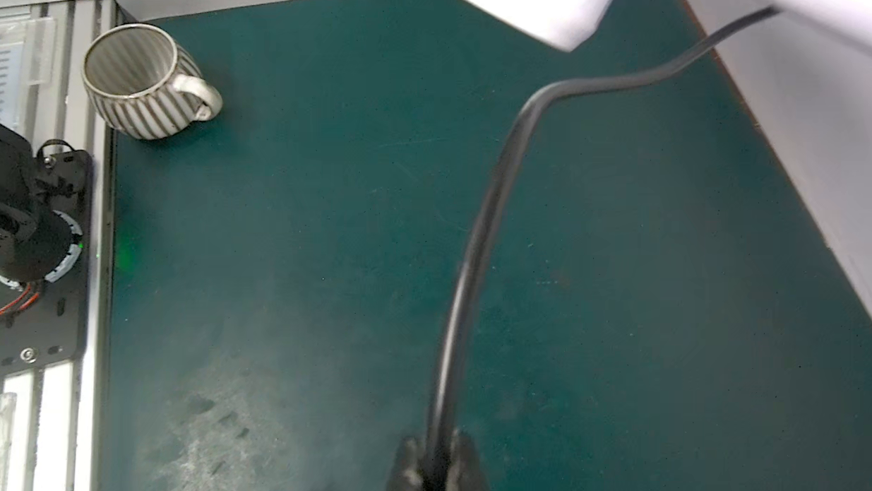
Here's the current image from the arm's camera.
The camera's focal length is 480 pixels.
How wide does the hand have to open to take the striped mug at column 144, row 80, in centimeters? 10.0 centimeters
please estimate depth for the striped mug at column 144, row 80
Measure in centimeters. 49.4 centimeters
